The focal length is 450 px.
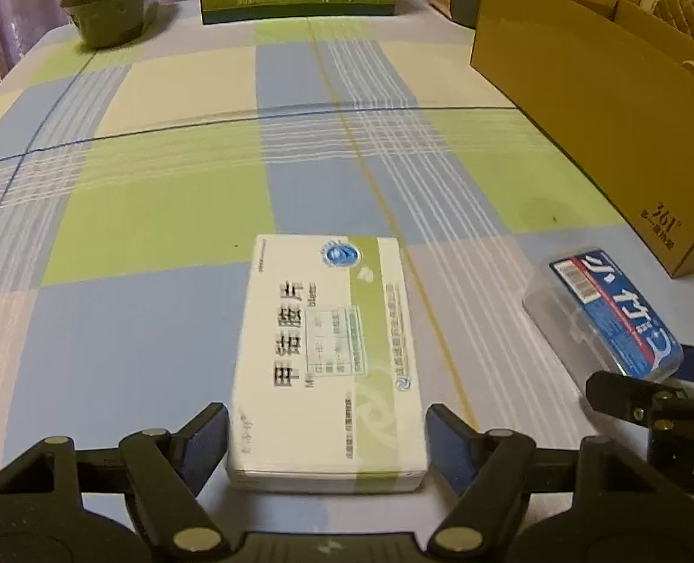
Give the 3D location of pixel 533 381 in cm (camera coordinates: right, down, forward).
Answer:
(9.0, 4.7, 19.9)

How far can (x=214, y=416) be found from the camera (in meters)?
0.128

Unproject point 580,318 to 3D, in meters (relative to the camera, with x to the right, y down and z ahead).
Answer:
(0.110, 0.016, 0.191)

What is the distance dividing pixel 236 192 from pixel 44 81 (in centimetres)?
36.8

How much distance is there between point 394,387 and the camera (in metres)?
0.165

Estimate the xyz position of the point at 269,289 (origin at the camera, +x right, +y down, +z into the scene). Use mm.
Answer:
(-34, 3, 192)

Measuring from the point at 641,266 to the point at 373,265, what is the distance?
0.198m

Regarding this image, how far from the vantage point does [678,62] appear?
0.355 m

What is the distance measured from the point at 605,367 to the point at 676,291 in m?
0.135

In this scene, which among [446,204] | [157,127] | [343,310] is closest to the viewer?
[343,310]

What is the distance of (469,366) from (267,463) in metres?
0.106

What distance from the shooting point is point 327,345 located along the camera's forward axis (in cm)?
17.5

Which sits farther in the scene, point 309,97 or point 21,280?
point 309,97

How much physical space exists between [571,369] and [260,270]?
0.521ft

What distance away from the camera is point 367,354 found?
6.84 inches

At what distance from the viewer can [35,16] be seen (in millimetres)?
1027

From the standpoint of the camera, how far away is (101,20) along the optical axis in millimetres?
423

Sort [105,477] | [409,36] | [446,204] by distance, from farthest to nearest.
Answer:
[409,36]
[446,204]
[105,477]

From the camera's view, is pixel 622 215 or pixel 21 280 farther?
pixel 622 215

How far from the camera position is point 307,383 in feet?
0.536

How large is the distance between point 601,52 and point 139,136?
1.208ft

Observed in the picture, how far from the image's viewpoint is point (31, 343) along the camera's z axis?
19.2 centimetres
